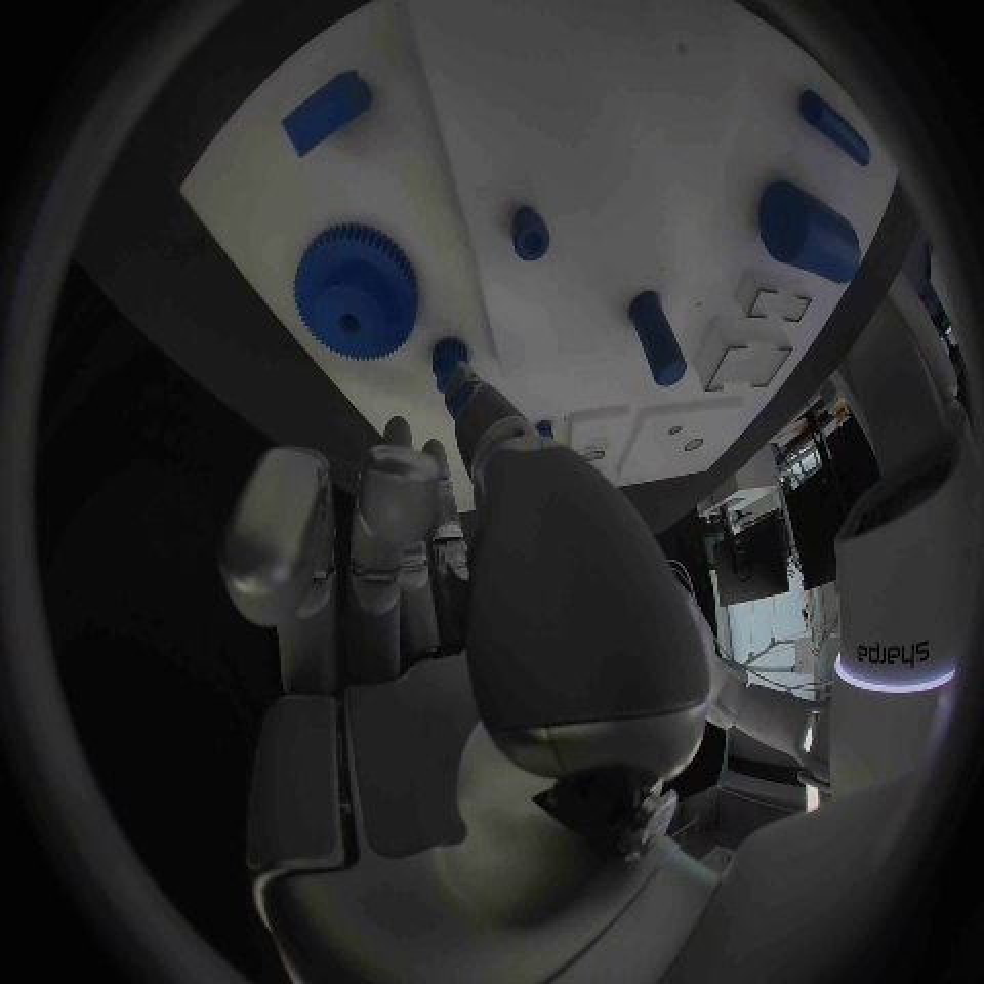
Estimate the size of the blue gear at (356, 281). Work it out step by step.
Physical size ≈ 5.5 cm
Edge pixels: (356, 224), (356, 359)
Size in the image = 359 - 224 = 135 px
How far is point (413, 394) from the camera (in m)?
0.189
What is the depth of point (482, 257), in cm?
9.8
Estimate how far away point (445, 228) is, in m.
0.097
